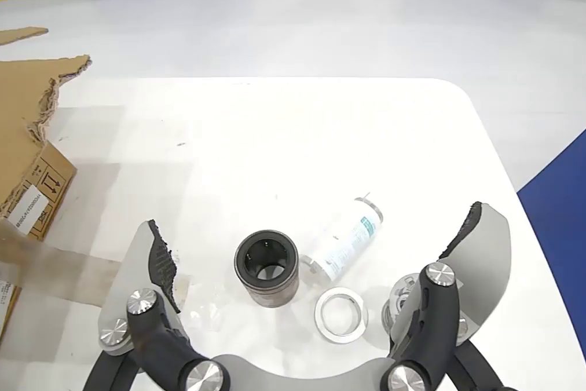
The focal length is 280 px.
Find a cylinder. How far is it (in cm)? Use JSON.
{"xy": [266, 261], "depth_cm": 26.5}
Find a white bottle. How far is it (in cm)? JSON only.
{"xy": [351, 231], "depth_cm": 27.2}
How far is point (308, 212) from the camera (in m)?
0.328
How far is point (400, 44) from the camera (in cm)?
167.3
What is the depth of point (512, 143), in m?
1.275
